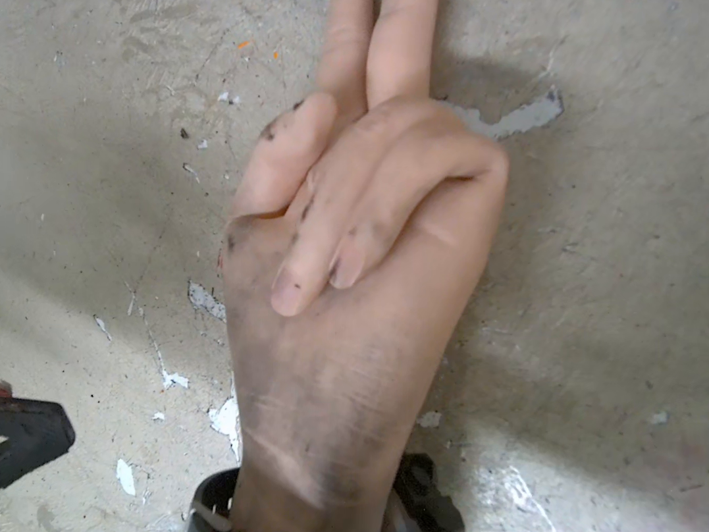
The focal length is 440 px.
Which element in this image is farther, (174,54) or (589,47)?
(174,54)

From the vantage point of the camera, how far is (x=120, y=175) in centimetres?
21.3

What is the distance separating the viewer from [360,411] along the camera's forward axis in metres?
0.11

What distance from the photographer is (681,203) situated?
130 mm

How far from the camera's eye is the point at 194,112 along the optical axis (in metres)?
0.20

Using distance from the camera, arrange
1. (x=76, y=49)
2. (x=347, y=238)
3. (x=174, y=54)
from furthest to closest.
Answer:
(x=76, y=49), (x=174, y=54), (x=347, y=238)

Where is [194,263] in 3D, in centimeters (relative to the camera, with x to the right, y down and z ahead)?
(-7.2, -0.1, 19.5)

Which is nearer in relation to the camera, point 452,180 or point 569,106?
point 452,180

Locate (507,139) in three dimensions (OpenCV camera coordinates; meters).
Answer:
(0.047, -0.036, 0.147)

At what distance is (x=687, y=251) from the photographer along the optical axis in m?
0.13

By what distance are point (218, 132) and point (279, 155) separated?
0.232 ft

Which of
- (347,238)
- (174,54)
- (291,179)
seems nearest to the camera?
(347,238)

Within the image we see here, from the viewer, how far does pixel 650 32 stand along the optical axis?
0.14 m

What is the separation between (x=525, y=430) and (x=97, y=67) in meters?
0.24

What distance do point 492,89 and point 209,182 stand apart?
0.12 m

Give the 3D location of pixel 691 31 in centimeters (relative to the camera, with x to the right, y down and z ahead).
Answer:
(9.0, -5.7, 13.1)

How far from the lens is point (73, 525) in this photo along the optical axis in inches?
8.82

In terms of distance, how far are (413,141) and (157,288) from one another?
146 mm

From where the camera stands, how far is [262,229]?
14.0 centimetres

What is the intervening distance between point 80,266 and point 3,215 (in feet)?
0.24

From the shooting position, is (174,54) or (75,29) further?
(75,29)

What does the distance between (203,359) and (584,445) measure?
14.9cm

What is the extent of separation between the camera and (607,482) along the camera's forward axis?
13.2 cm
